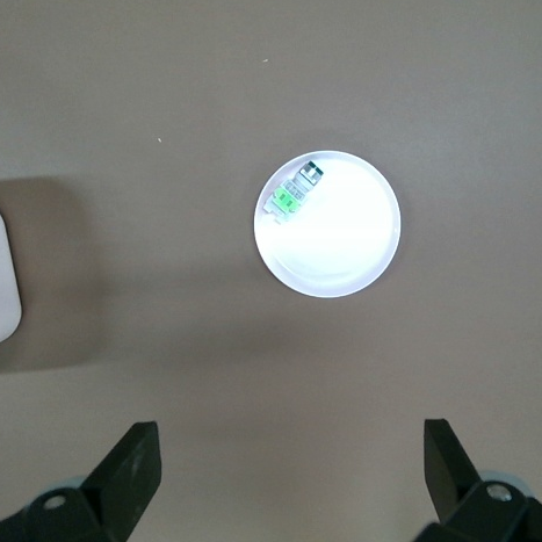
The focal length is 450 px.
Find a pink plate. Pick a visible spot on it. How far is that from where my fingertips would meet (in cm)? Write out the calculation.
Where the fingertips would meet: pixel (292, 428), depth ≈ 16.4 cm
Pink plate: pixel (342, 240), depth ≈ 58.2 cm
Forward = object depth − fingertip depth = 58.2 − 16.4 = 41.8 cm
Right of the fingertips ≈ 3.8 cm
Down from the fingertips ≈ -9.1 cm
Straight-line distance = √(forward² + right² + down²) = √(41.8² + 3.8² + (-9.1)²) = 42.9 cm
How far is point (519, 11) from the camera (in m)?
0.544
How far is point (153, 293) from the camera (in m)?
0.600
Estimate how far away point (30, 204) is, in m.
0.586
